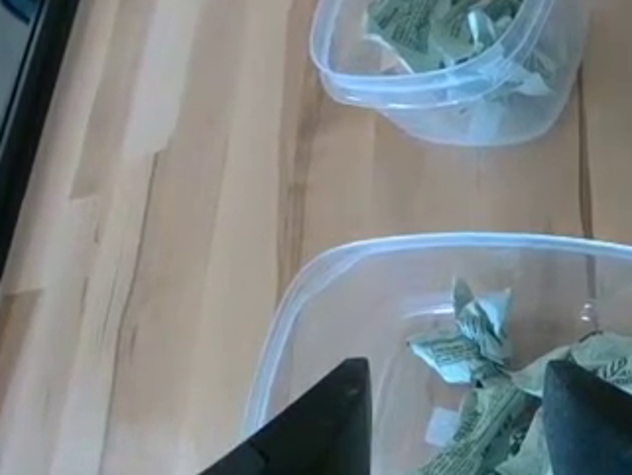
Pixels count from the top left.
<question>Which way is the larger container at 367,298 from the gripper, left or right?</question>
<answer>left</answer>
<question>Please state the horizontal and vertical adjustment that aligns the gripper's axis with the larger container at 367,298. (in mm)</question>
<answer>left: 23, down: 35</answer>
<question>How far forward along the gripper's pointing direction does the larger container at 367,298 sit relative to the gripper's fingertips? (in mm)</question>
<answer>128</answer>
